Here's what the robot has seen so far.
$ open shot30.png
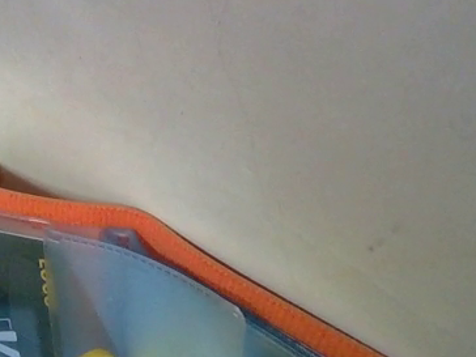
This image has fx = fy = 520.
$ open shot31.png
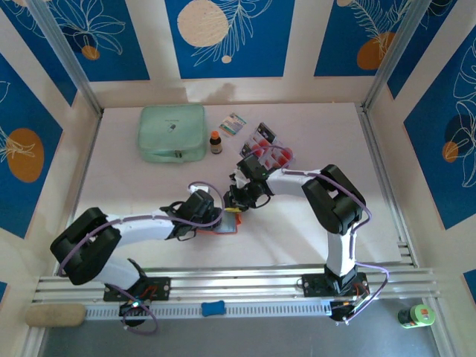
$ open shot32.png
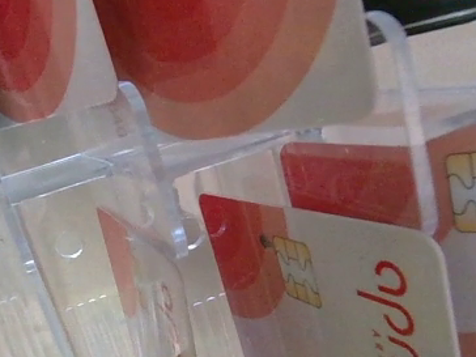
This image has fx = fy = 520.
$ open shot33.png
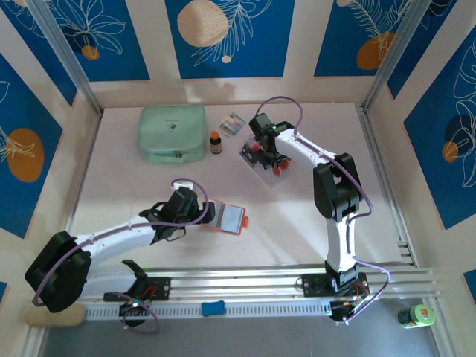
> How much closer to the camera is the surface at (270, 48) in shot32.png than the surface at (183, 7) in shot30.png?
2.1 centimeters
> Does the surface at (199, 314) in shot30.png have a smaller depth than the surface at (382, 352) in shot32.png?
nope
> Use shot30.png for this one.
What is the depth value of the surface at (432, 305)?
7.4 centimeters
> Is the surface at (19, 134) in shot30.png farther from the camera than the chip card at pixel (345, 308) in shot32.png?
yep
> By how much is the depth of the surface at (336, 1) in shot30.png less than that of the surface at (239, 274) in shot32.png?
2.8 centimeters
